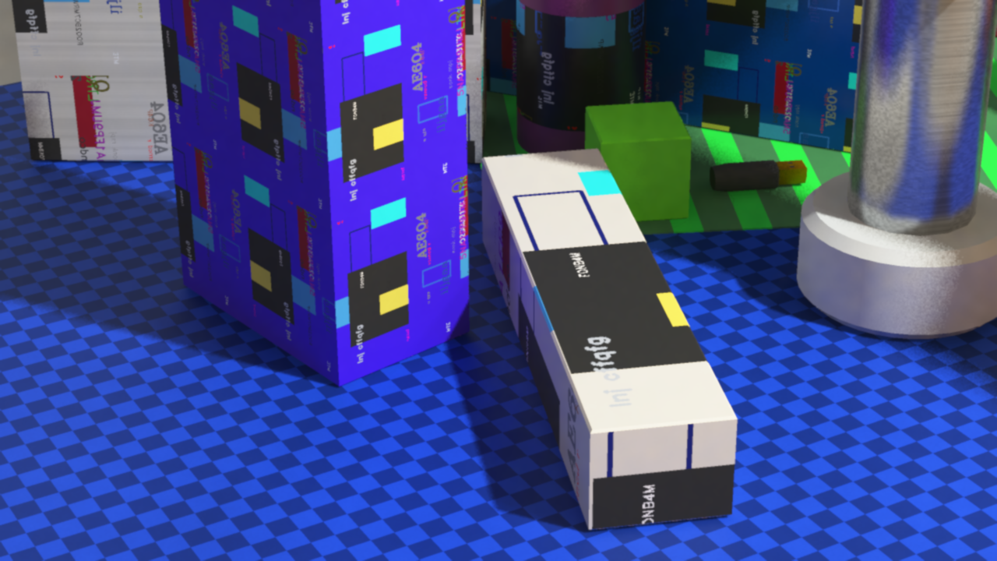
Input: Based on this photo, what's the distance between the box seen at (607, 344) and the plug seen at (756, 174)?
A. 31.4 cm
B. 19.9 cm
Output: B
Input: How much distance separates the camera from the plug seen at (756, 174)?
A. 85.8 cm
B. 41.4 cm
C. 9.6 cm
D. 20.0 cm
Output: A
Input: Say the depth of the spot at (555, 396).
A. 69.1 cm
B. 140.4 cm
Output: A
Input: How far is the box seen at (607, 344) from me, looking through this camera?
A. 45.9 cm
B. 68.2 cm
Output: B
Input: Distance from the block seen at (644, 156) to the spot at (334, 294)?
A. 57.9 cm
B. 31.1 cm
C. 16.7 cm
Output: C
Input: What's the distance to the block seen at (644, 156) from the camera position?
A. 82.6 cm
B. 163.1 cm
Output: A
